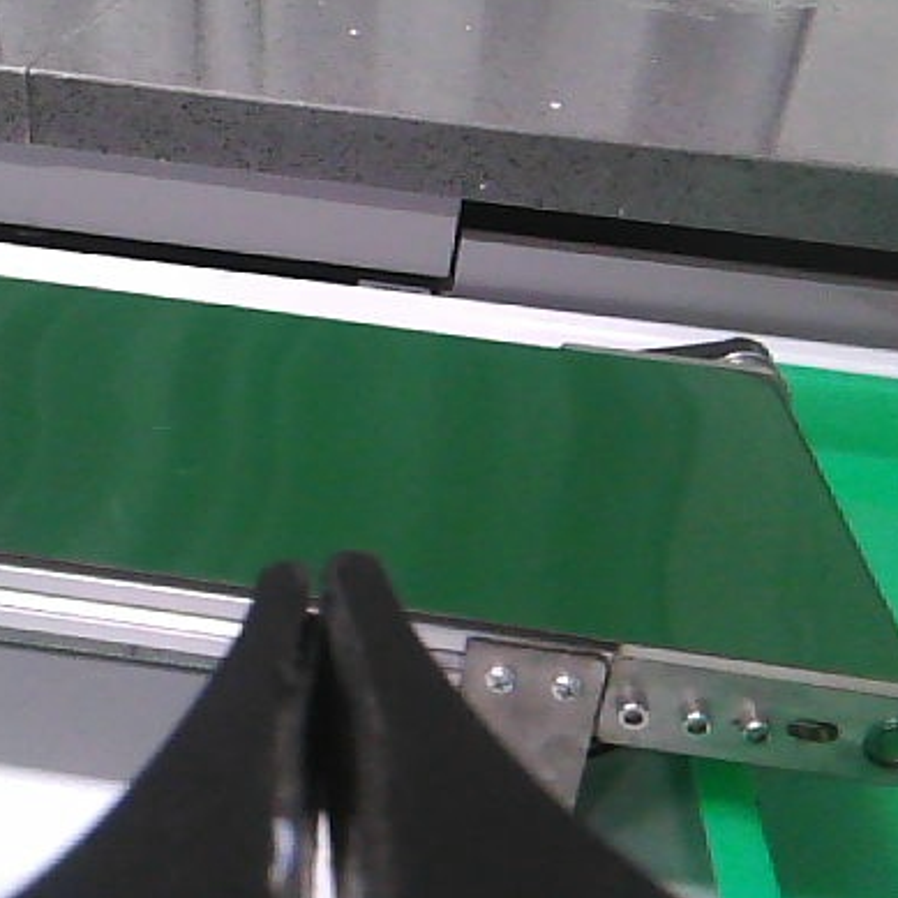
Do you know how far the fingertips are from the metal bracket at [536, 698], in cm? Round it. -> About 18 cm straight-line.
